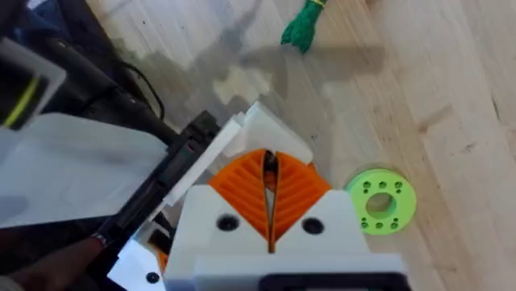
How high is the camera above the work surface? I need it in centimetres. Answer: 37.0 cm
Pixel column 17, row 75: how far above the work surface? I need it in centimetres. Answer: 27.9 cm
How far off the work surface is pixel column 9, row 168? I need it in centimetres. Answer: 26.1 cm
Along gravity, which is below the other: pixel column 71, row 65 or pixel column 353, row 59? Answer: pixel column 353, row 59
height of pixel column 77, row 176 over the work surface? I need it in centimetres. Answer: 23.5 cm
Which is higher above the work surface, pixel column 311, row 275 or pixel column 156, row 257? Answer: pixel column 311, row 275
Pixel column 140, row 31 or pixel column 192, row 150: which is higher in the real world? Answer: pixel column 192, row 150
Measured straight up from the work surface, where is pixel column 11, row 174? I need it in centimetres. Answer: 26.0 cm
